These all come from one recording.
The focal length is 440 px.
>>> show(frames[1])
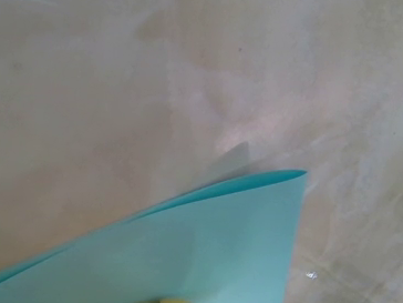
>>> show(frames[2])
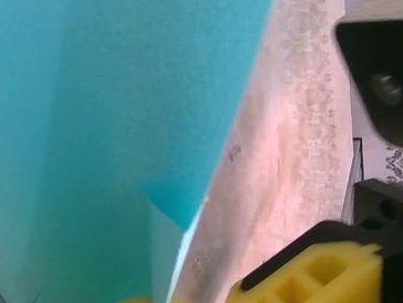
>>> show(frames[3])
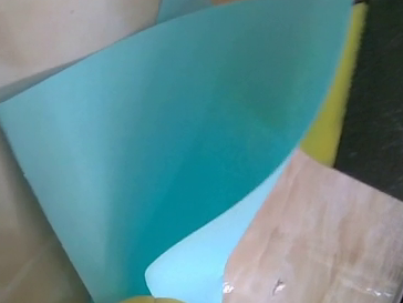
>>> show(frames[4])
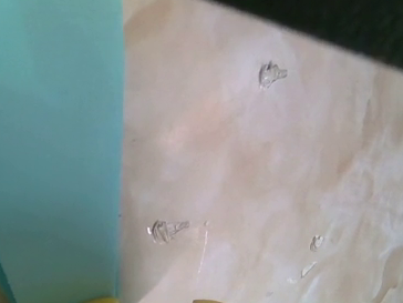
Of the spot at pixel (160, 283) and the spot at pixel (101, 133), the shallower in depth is the spot at pixel (101, 133).
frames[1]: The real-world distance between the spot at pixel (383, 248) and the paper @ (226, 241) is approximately 8cm.
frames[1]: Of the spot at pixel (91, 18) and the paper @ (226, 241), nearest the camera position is the spot at pixel (91, 18).
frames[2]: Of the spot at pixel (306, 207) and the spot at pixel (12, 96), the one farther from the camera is the spot at pixel (306, 207).
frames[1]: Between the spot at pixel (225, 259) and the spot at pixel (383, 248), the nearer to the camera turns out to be the spot at pixel (225, 259).
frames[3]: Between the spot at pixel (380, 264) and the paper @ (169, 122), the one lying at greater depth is the spot at pixel (380, 264).
